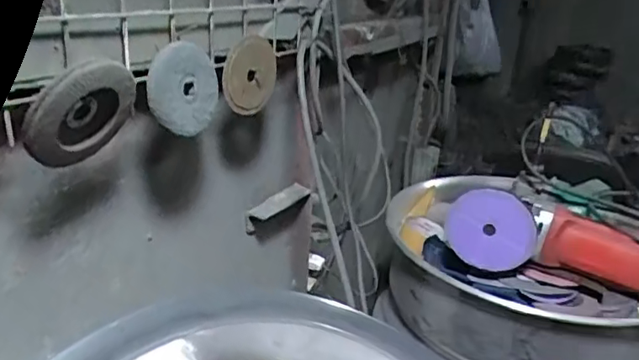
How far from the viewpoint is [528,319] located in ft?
2.343

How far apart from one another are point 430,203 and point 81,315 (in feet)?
2.301

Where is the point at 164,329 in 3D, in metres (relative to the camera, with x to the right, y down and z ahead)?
(-0.105, 0.101, 0.368)

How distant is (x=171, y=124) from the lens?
19.59 inches

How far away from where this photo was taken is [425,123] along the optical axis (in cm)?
132.6

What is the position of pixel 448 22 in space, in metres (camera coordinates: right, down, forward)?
(0.344, -0.420, 1.449)

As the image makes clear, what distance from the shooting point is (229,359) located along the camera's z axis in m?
0.423

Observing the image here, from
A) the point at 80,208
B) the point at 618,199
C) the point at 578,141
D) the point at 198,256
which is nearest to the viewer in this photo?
the point at 80,208

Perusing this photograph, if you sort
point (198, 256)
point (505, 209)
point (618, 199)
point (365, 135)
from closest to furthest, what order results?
point (198, 256), point (505, 209), point (618, 199), point (365, 135)

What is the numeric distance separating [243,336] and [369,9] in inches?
31.08

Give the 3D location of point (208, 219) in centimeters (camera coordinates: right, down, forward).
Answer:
(-13.9, 4.9, 67.8)

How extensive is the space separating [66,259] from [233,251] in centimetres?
25.1

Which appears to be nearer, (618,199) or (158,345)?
(158,345)

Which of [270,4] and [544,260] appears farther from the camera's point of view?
[544,260]

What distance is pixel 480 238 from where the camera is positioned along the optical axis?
73.5 centimetres

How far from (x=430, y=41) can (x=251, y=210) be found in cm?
58.6

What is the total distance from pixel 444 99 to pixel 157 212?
3.282 ft

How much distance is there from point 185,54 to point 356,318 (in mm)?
283

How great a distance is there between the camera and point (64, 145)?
16.90 inches

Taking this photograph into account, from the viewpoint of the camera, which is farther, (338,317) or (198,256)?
(198,256)

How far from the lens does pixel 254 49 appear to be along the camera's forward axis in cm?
59.6

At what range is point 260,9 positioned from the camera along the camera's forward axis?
602mm

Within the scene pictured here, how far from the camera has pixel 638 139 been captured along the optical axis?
1.682 metres
